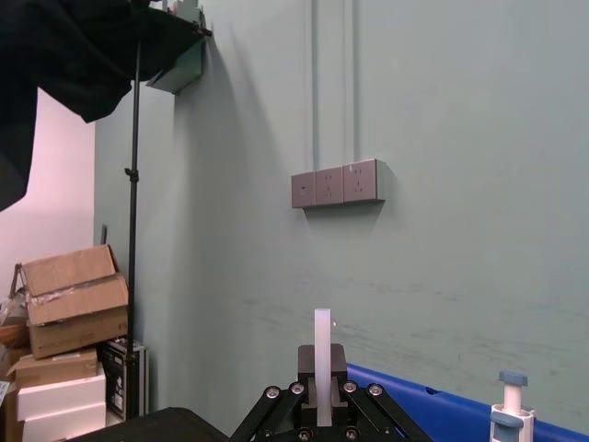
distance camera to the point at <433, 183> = 0.706 m.
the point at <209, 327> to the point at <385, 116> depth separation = 0.507 m.
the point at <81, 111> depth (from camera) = 1.101 m.
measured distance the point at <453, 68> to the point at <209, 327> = 1.087 m.
